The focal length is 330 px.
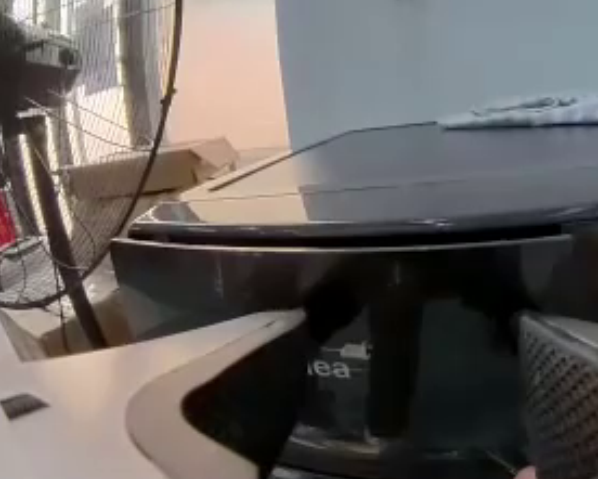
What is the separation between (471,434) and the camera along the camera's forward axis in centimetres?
11.4

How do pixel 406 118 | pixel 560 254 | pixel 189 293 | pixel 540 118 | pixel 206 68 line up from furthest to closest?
pixel 206 68, pixel 406 118, pixel 540 118, pixel 189 293, pixel 560 254

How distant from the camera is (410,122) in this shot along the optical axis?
2.603 ft

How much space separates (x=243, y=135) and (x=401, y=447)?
1.430 meters

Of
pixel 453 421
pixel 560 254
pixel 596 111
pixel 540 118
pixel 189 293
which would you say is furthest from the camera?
pixel 540 118

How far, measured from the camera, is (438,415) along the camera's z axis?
0.383ft

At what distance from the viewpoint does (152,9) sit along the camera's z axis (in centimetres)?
138.7

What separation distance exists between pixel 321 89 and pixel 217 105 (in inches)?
28.79

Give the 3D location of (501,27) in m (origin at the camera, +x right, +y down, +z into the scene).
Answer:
(0.479, -0.524, 0.588)

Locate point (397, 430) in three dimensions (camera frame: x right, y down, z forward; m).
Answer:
(0.035, 0.079, 0.126)

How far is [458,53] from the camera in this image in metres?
0.665

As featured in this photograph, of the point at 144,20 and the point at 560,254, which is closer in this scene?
the point at 560,254

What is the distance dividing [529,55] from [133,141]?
5.692 feet

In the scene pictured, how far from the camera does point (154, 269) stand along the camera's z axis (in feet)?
0.482

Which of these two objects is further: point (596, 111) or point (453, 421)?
point (596, 111)

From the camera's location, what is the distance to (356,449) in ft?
0.449

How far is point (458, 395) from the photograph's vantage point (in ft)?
0.363

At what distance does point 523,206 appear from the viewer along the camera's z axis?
90mm

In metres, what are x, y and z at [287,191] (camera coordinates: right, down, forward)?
(-0.006, -0.022, 0.155)

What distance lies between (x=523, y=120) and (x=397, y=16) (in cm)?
60.1

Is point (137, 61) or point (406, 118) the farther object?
point (137, 61)

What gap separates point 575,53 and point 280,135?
1115 mm

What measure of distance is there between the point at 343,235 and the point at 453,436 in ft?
0.305
